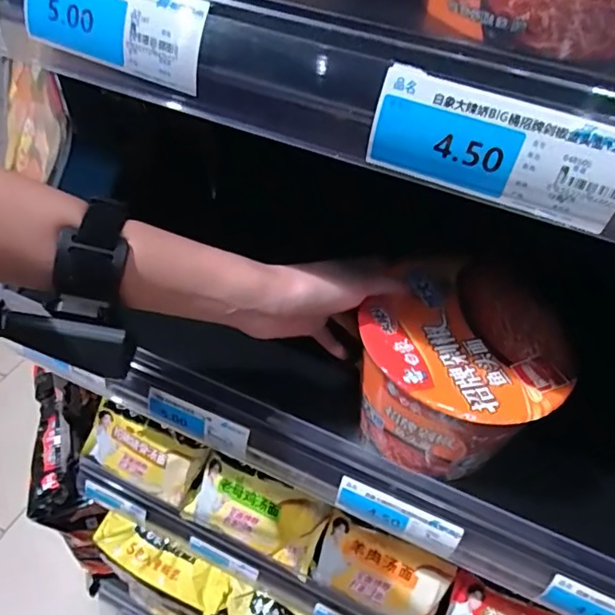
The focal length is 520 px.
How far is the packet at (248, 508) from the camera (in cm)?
63.6
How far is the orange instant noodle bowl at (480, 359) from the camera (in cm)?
37.7
